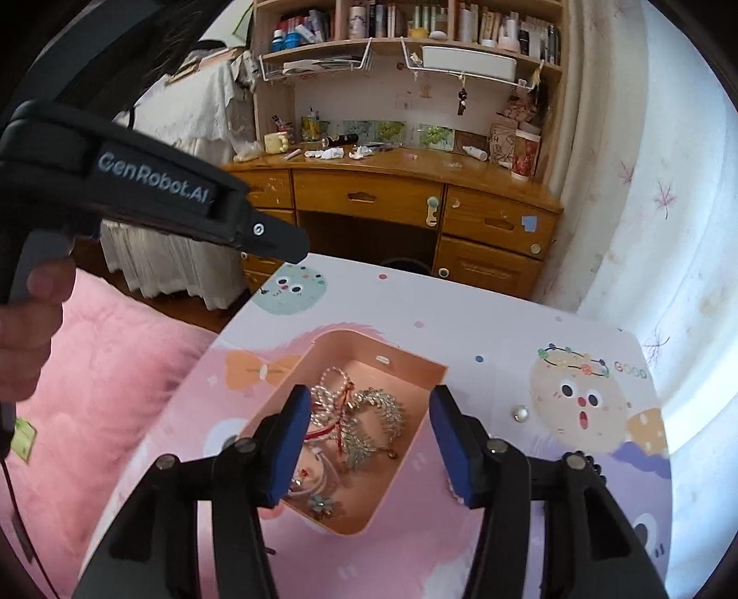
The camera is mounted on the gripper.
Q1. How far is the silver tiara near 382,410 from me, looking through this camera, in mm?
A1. From where the picture was taken, the silver tiara near 382,410 is about 262 millimetres away.

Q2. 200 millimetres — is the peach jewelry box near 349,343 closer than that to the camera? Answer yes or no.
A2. no

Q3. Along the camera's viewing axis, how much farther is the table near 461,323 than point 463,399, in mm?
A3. The distance from the camera to the table near 461,323 minus the distance to point 463,399 comes out to 86 millimetres.

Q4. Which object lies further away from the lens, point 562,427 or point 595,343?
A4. Comparing point 562,427 with point 595,343, the object at greater depth is point 595,343.

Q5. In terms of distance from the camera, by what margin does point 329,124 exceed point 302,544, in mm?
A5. With point 302,544 set to zero depth, point 329,124 sits at 947 millimetres.

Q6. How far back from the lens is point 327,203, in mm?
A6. Seen from the camera, point 327,203 lies at a depth of 855 millimetres.

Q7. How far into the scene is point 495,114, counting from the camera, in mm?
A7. Measured from the camera, point 495,114 is 860 millimetres away.

